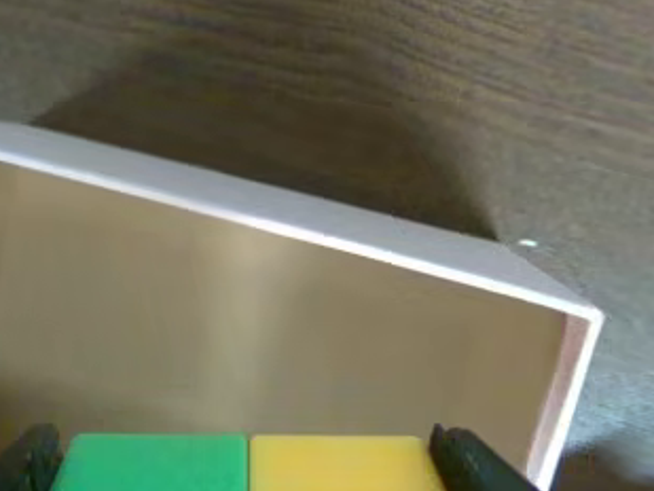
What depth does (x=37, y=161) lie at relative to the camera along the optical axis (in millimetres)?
154

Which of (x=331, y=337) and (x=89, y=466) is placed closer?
(x=89, y=466)

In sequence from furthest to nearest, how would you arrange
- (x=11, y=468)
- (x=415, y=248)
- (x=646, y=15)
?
(x=646, y=15)
(x=415, y=248)
(x=11, y=468)

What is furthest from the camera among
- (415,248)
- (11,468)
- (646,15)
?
(646,15)

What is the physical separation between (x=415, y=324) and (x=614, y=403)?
76 mm

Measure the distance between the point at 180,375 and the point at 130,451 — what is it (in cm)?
19.0

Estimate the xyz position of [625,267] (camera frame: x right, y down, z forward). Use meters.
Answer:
(0.104, 0.007, 0.256)

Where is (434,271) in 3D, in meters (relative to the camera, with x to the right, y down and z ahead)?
(0.024, 0.006, 0.160)

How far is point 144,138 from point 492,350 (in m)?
0.151

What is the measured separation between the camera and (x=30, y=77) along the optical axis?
254 millimetres

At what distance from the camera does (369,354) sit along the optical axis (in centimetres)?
26.3

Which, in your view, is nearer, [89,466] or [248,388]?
[89,466]

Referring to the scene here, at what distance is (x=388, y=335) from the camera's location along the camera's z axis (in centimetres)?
26.1

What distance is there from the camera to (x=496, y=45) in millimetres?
246

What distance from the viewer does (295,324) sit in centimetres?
26.2

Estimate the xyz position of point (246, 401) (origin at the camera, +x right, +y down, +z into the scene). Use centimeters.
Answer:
(-3.2, 6.0, 26.6)

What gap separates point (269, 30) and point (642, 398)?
18.9cm

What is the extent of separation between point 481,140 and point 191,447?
7.57 inches

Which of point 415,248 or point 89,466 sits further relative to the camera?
point 415,248

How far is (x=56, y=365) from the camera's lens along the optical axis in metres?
0.268

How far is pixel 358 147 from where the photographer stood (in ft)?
0.828

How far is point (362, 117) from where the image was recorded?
251 mm

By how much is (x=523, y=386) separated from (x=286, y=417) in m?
0.088
